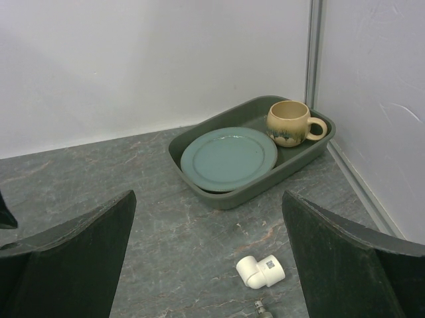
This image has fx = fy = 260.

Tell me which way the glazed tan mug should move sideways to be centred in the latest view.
Left.
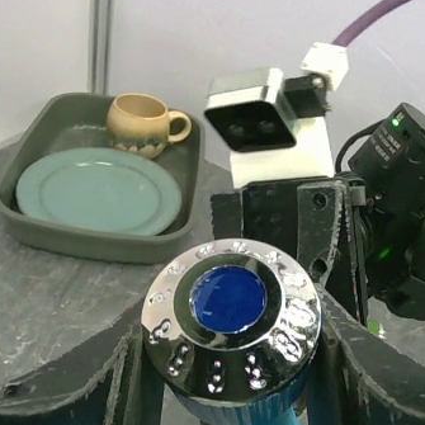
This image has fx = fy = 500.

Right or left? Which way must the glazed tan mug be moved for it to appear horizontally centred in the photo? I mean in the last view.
Right.
